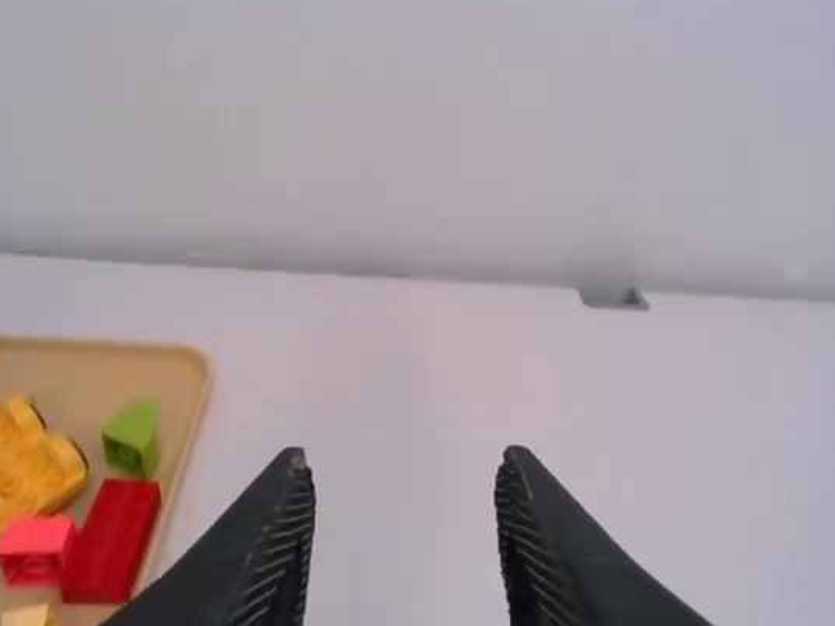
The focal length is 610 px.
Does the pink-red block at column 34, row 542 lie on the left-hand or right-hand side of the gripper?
left
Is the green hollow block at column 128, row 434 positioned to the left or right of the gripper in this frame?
left
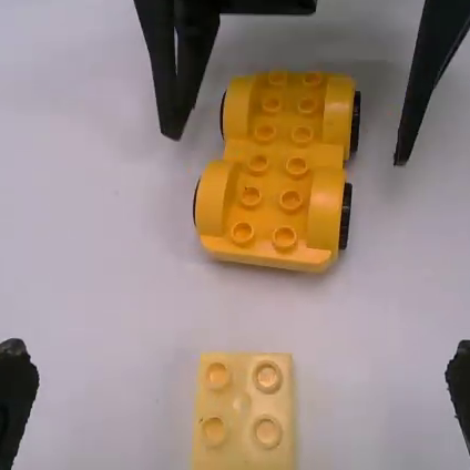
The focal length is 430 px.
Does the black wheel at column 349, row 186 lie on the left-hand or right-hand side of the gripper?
right
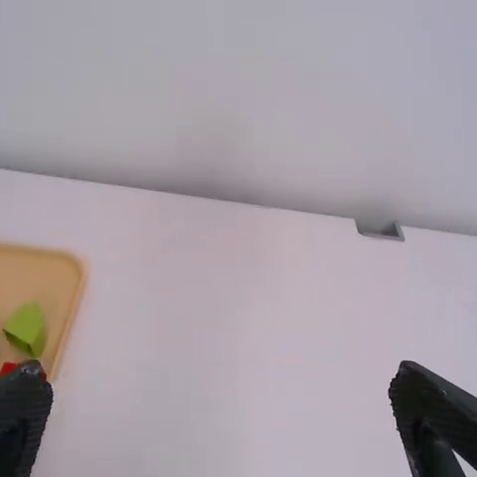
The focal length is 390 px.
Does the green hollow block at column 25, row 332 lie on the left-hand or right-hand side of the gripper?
left
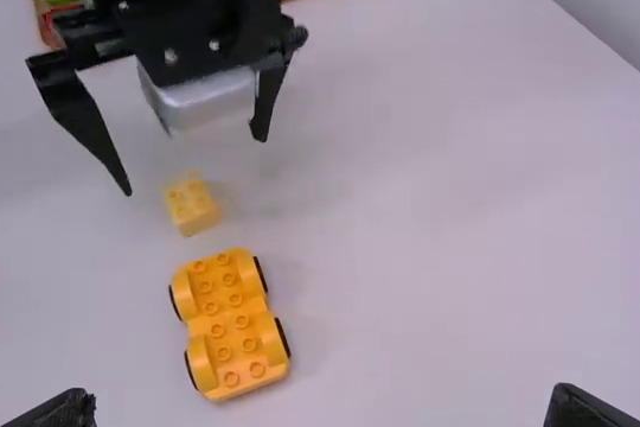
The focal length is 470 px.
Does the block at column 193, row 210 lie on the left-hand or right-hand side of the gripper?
left
